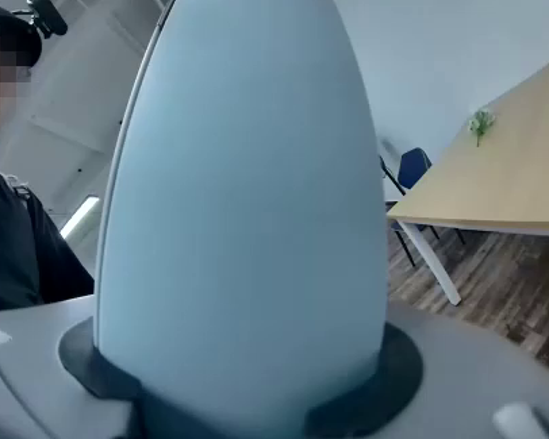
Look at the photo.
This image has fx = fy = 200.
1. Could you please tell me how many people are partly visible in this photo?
One person is partly visible, at the left edge.
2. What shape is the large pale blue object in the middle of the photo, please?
It has a tall, tapered shape with curved sides that is wider towards the bottom.
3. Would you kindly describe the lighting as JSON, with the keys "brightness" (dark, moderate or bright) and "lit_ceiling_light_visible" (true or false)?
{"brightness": "moderate", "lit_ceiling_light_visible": true}
4. Please estimate how far the spot at (240, 183) lies from the spot at pixel (118, 62).
Best guess: 11.3 feet.
